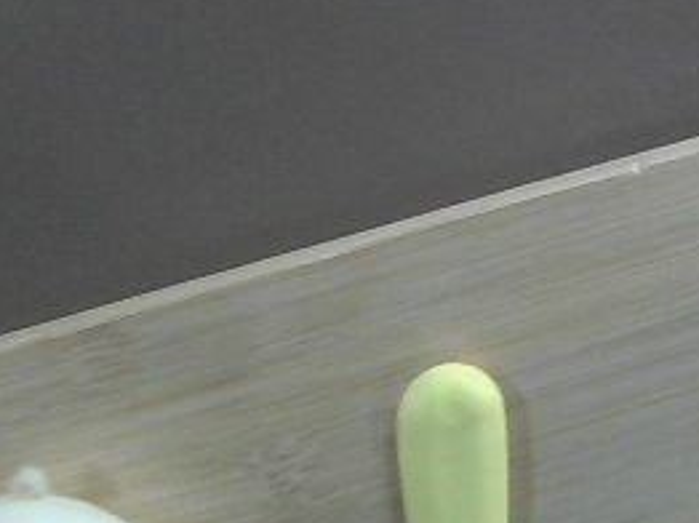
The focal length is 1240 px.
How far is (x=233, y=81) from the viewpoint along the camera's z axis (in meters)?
0.279

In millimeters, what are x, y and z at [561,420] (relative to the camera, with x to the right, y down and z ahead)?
(45, 34, 268)

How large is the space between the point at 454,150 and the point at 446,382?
0.053 metres

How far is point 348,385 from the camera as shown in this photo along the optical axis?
0.881ft

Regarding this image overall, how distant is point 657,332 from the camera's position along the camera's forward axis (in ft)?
0.873

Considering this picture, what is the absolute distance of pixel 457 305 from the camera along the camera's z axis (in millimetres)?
267

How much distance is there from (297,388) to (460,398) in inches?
1.36

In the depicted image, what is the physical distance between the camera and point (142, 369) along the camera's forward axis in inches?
10.60

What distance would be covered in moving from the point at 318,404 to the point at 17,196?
0.262ft

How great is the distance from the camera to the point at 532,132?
0.909 ft

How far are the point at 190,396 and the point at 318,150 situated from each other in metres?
0.058

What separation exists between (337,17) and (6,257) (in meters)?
0.088

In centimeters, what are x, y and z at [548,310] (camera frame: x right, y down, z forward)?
(4.2, 1.1, 26.6)

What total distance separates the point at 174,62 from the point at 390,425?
9.2cm

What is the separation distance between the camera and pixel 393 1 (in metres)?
0.275

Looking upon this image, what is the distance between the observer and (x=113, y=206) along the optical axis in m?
0.282

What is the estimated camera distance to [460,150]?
27.8 cm

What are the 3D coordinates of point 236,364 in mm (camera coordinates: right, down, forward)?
(-23, 21, 269)
